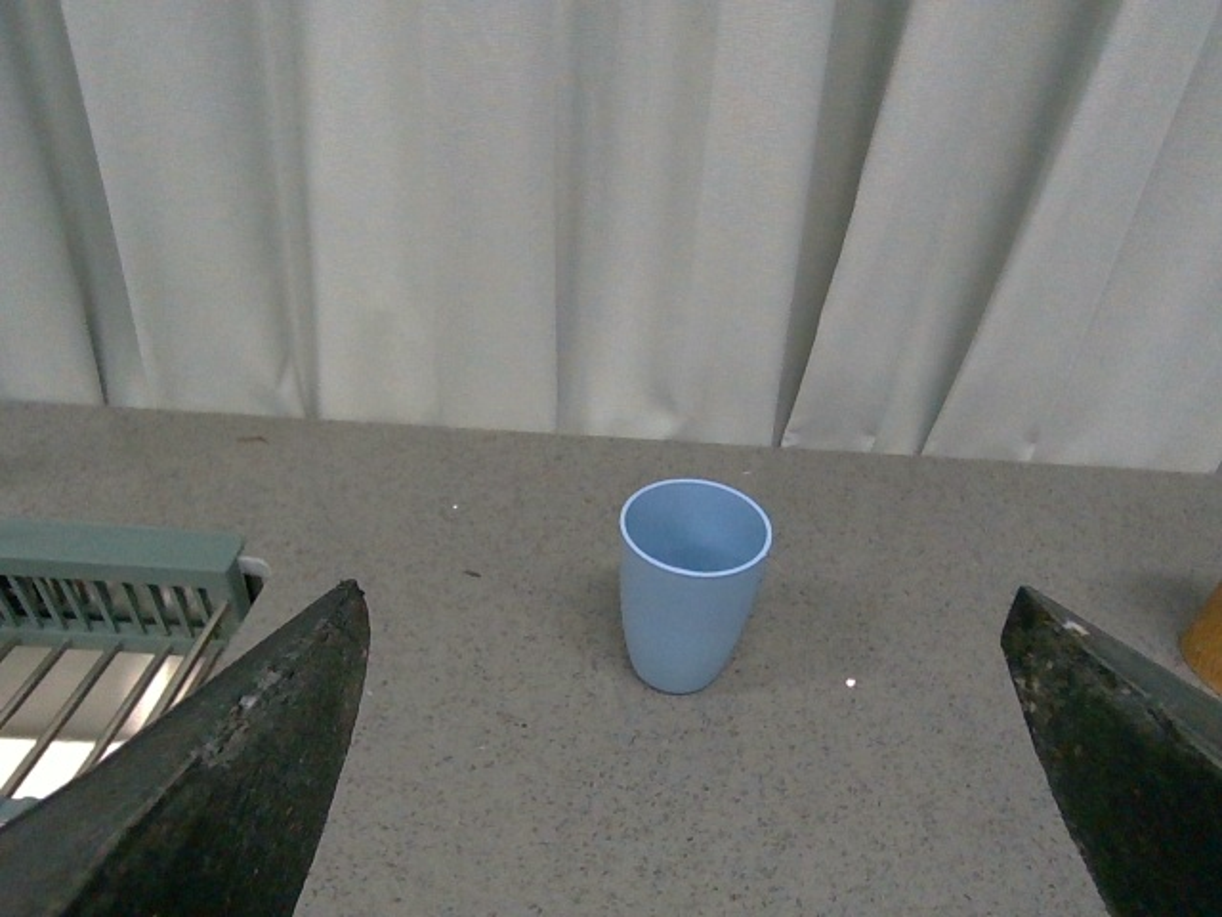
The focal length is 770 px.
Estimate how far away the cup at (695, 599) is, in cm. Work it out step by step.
Actual size ≈ 11.6 cm
Opposite edges: (695, 480), (695, 690)
Apparent size = 690 − 480 = 210 px
Depth = focal length × actual size ÷ apparent size = 770 × 11.6 ÷ 210 = 42.5 cm
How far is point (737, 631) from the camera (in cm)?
40.4
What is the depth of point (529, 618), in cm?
47.5
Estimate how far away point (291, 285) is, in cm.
60.1
